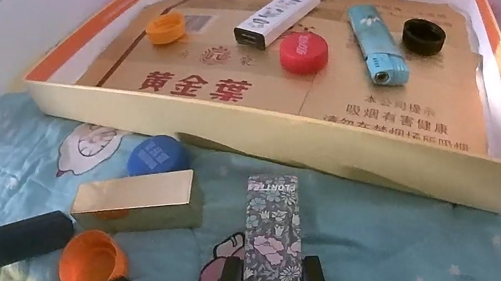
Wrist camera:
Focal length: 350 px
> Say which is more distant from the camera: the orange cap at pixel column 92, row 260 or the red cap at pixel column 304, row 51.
the red cap
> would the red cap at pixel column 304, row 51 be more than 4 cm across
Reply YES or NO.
NO
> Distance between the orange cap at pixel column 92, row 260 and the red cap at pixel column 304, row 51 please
approximately 16.0 cm
